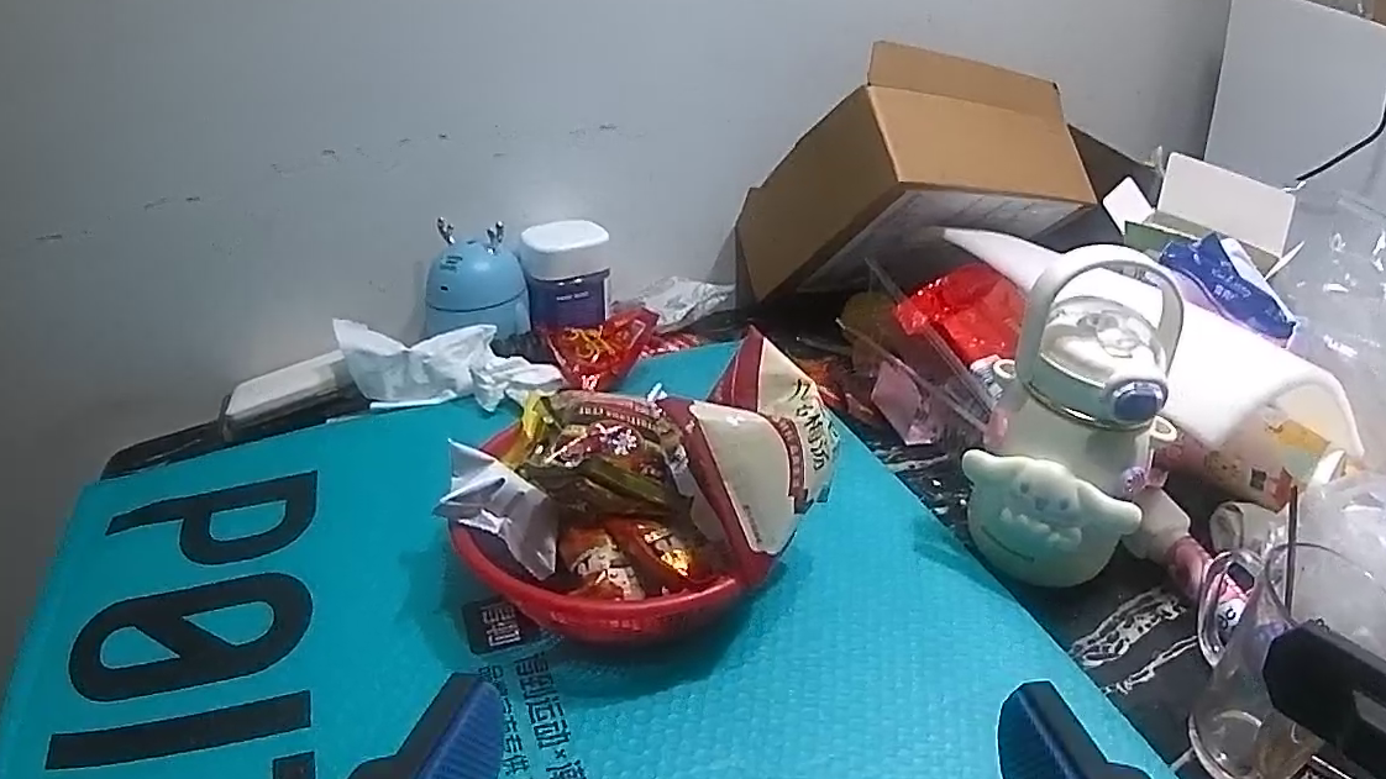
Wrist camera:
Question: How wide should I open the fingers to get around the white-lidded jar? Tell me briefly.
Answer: From the image, the width of the white-lidded jar is estimated at 2.6 in.

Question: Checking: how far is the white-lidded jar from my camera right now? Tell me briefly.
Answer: Along the camera's viewing axis, the white-lidded jar is 22.6 in out.

